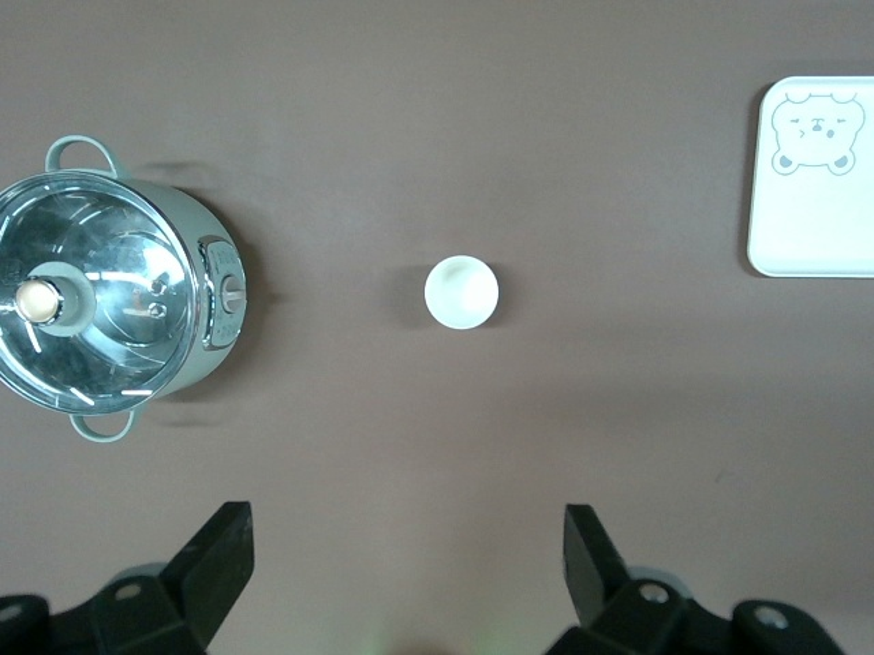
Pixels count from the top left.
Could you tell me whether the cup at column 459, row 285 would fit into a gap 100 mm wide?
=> Yes
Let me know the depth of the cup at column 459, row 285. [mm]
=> ~566 mm
